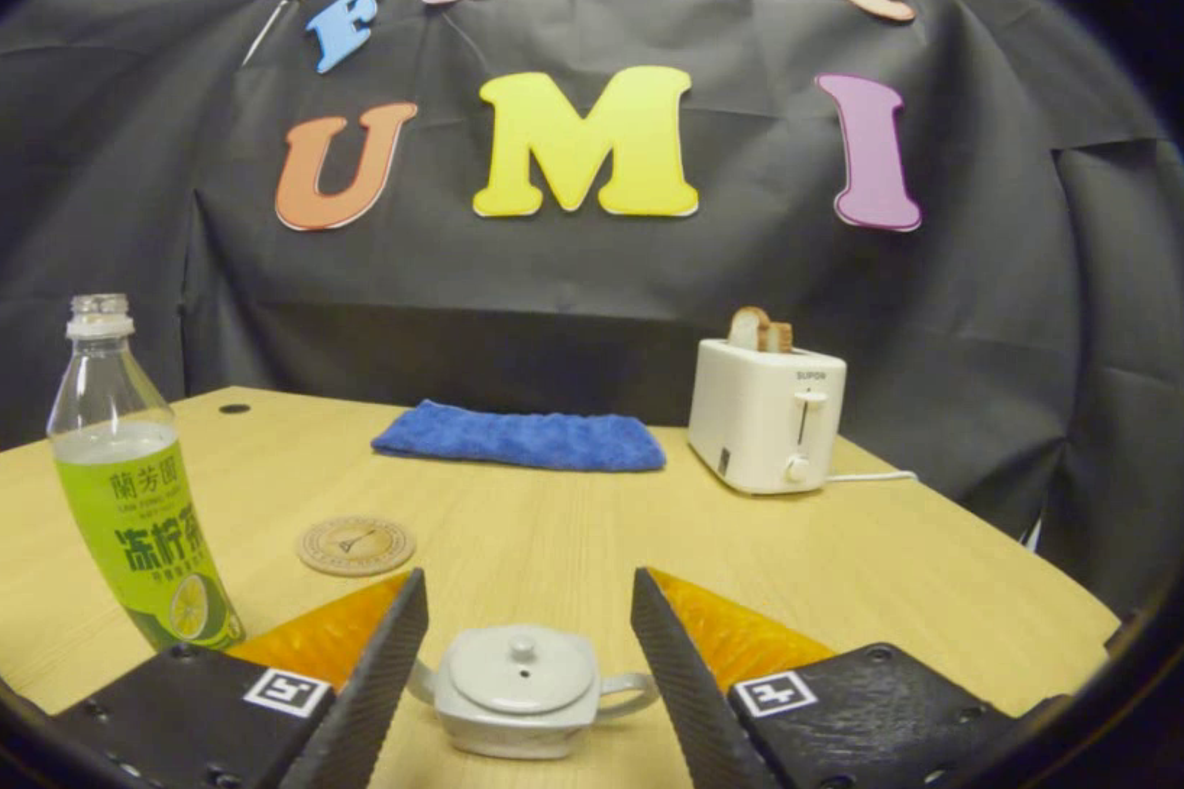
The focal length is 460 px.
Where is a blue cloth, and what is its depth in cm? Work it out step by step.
Pixel: (560, 443)
Endpoints: (388, 427), (659, 447)
Apparent size = sqrt((659 - 388)^2 + (447 - 427)^2) = 272 px
Physical size: about 35.6 cm
Depth = focal length * physical size / apparent size = 460 * 35.6 / 272 = 60.2 cm
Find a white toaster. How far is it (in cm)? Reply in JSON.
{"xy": [766, 393], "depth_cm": 42.5}
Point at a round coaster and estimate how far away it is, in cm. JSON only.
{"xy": [348, 545], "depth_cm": 31.3}
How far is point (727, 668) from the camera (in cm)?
7.7
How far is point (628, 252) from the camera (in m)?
0.666
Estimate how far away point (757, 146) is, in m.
0.572
